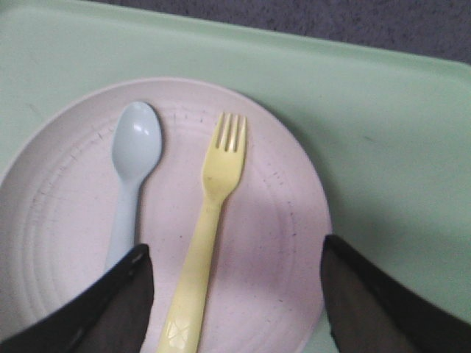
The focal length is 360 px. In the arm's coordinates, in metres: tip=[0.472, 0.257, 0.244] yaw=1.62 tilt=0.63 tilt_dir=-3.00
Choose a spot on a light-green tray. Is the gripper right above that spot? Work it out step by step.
Light-green tray: pixel (380, 118)
Where the gripper would land: (254, 268)
Error right in the image ≈ 0.089 m
Error up in the image ≈ 0.097 m
Image right, in the arm's axes = (cos(yaw), sin(yaw)) = (cos(1.62), sin(1.62)) = (-0.049, 0.999)
Image up, in the arm's axes = (-sin(yaw), cos(yaw)) = (-0.999, -0.049)
Move = error right × image right + error up × image up = 0.089 × (-0.049, 0.999) + 0.097 × (-0.999, -0.049) = (-0.101, 0.084) m
Goal = tip + move = (0.472, 0.257) + (-0.101, 0.084) = (0.371, 0.341) m
Distance to move = √((-0.101)² + 0.084²) = 0.131 m
Lined up (within 0.02 m)? 0.131 ≥ 0.02, so no
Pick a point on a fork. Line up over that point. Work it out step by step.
Fork: pixel (223, 165)
Where the gripper would land: (254, 268)
Error right in the image ≈ -0.018 m
Error up in the image ≈ 0.065 m
Image right, in the arm's axes = (cos(yaw), sin(yaw)) = (cos(1.62), sin(1.62)) = (-0.049, 0.999)
Image up, in the arm's axes = (-sin(yaw), cos(yaw)) = (-0.999, -0.049)
Move = error right × image right + error up × image up = -0.018 × (-0.049, 0.999) + 0.065 × (-0.999, -0.049) = (-0.064, -0.021) m
Goal = tip + move = (0.472, 0.257) + (-0.064, -0.021) = (0.408, 0.236) m
Distance to move = √((-0.064)² + (-0.021)²) = 0.067 m
Lined up before the move (within 0.02 m)? 0.067 ≥ 0.02, so no
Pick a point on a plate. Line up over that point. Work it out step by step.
Plate: pixel (59, 187)
Where the gripper would land: (254, 268)
Error right in the image ≈ -0.127 m
Error up in the image ≈ 0.055 m
Image right, in the arm's axes = (cos(yaw), sin(yaw)) = (cos(1.62), sin(1.62)) = (-0.049, 0.999)
Image up, in the arm's axes = (-sin(yaw), cos(yaw)) = (-0.999, -0.049)
Move = error right × image right + error up × image up = -0.127 × (-0.049, 0.999) + 0.055 × (-0.999, -0.049) = (-0.049, -0.130) m
Goal = tip + move = (0.472, 0.257) + (-0.049, -0.130) = (0.423, 0.127) m
Distance to move = √((-0.049)² + (-0.130)²) = 0.139 m
Lined up before the move (within 0.02 m)? 0.139 ≥ 0.02, so no
